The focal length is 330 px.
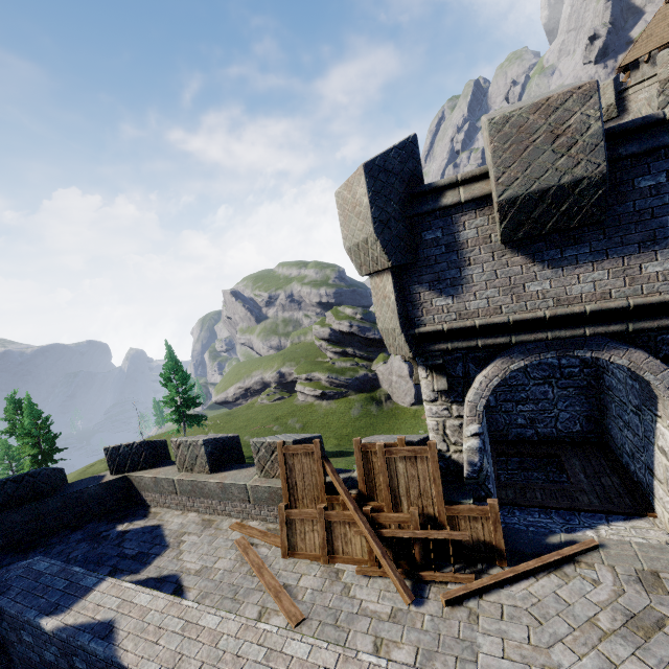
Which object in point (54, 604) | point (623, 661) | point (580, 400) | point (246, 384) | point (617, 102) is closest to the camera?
point (623, 661)

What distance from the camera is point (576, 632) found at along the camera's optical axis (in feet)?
15.6

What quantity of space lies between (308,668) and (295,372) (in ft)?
194

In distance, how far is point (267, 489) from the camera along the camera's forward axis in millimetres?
8312

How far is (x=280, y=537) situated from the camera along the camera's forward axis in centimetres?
727

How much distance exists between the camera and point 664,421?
5.61m

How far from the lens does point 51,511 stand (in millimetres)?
9938

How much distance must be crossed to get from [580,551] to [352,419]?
47.2m

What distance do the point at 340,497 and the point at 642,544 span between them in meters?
5.49

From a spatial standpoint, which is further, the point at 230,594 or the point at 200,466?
the point at 200,466

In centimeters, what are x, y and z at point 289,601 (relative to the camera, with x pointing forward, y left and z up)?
(608, 83, -485)

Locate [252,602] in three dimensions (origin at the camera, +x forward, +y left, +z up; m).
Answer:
(6.28, 1.54, -5.03)

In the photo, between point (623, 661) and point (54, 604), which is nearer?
point (623, 661)

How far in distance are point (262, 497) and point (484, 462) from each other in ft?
17.5

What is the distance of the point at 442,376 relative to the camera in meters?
6.66

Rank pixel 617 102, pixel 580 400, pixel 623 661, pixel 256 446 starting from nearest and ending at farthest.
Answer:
1. pixel 623 661
2. pixel 256 446
3. pixel 580 400
4. pixel 617 102

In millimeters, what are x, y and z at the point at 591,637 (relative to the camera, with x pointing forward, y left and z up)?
(4672, -3584, -4227)

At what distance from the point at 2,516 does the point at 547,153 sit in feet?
50.5

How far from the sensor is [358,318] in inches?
2520

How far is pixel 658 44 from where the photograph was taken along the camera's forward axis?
22.9 m

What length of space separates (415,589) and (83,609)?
559 centimetres

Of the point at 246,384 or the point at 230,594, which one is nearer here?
the point at 230,594

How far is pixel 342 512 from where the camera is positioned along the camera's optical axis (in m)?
6.88
